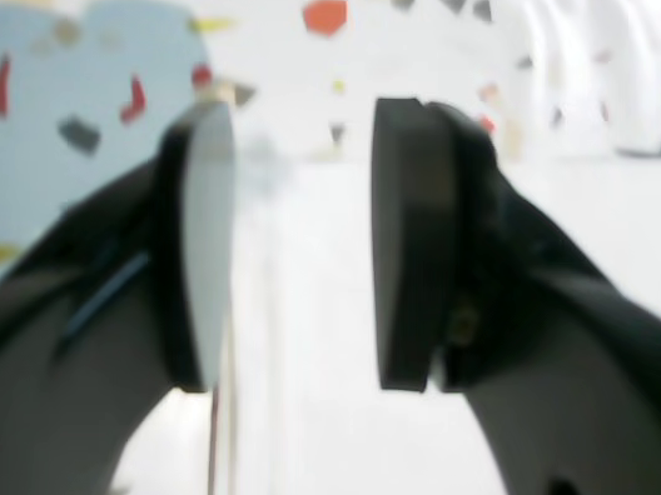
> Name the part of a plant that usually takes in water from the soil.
The roots usually take in water from the soil.
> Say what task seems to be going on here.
The task isn't clear, as the gripper is open over a pale surface and doesn't appear to be holding anything.
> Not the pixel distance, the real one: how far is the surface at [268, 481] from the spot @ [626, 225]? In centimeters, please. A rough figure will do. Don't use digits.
Fourteen centimetres
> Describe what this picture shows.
It is a blurry view between two dark gripper fingers, with a plain white area below and a white area speckled with colourful irregular shapes above, partly blue-grey at the left.
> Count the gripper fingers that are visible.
Two fingers
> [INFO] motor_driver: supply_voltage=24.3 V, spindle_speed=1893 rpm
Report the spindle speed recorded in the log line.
The spindle speed recorded is 1893 rpm.
